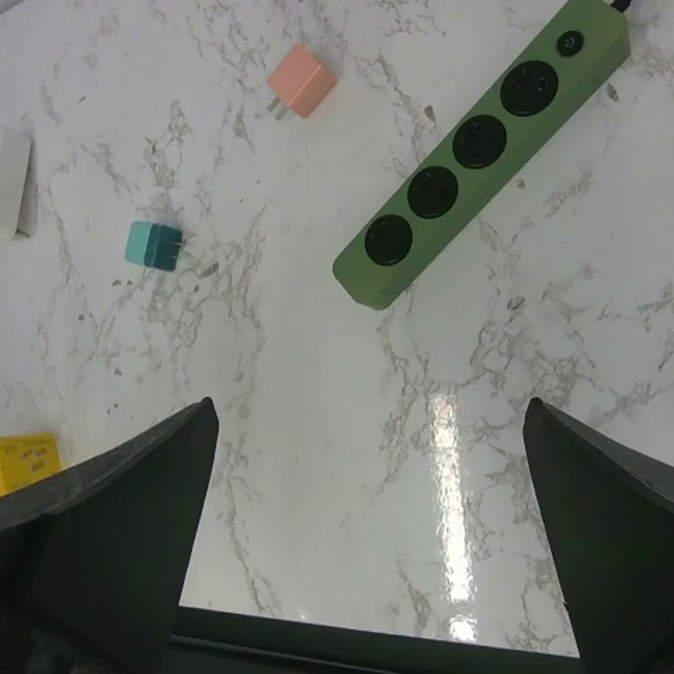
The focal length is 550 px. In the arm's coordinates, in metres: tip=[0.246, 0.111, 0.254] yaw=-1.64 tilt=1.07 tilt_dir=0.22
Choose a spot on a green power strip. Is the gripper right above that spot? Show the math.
Green power strip: at (582, 45)
Where the gripper would land: (542, 411)
Gap right in the image ≈ 0.042 m
Gap up in the image ≈ 0.226 m
Image right, in the arm's axes = (cos(yaw), sin(yaw)) = (cos(-1.64), sin(-1.64)) = (-0.069, -0.998)
Image up, in the arm's axes = (-sin(yaw), cos(yaw)) = (0.998, -0.069)
Move = gap right × image right + gap up × image up = 0.042 × (-0.069, -0.998) + 0.226 × (0.998, -0.069) = (0.223, -0.058) m
New position = tip + move = (0.246, 0.111) + (0.223, -0.058) = (0.469, 0.053) m
Distance to move = √(0.223² + (-0.058)²) = 0.230 m
Lined up (within 0.02 m)? 0.230 ≥ 0.02, so no
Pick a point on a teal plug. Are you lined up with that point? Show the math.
Teal plug: at (155, 245)
Where the gripper would land: (542, 411)
Gap right in the image ≈ -0.331 m
Gap up in the image ≈ 0.154 m
Image right, in the arm's axes = (cos(yaw), sin(yaw)) = (cos(-1.64), sin(-1.64)) = (-0.069, -0.998)
Image up, in the arm's axes = (-sin(yaw), cos(yaw)) = (0.998, -0.069)
Move = gap right × image right + gap up × image up = -0.331 × (-0.069, -0.998) + 0.154 × (0.998, -0.069) = (0.177, 0.320) m
New position = tip + move = (0.246, 0.111) + (0.177, 0.320) = (0.423, 0.431) m
Distance to move = √(0.177² + 0.320²) = 0.366 m
Lined up (within 0.02 m)? 0.366 ≥ 0.02, so no
